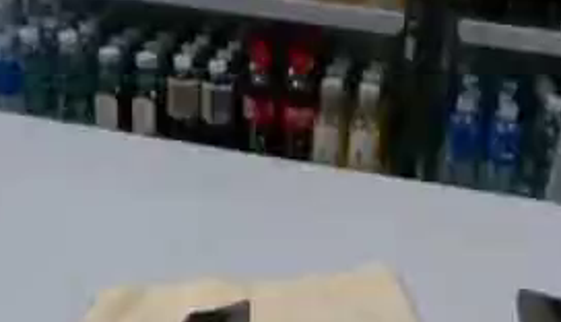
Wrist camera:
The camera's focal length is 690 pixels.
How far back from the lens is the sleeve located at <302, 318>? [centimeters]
35.4
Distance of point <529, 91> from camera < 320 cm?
yes
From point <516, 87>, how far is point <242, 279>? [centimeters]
108.3
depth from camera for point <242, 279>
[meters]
0.381
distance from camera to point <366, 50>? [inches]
56.2
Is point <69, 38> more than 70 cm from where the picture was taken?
yes
